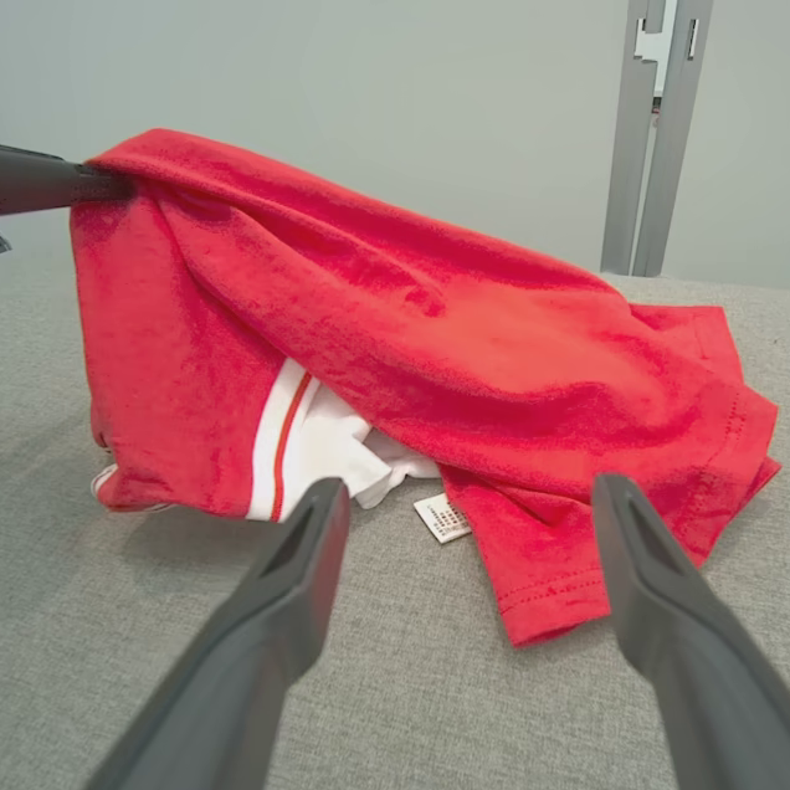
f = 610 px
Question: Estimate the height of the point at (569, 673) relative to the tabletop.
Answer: 0.0 centimetres.

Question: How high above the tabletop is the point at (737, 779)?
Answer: 14.2 centimetres.

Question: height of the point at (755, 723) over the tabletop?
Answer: 14.2 centimetres.

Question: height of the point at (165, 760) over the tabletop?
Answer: 14.5 centimetres.

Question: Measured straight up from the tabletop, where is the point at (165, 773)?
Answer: 14.5 centimetres.

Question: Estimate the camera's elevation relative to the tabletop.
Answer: 20.9 centimetres.

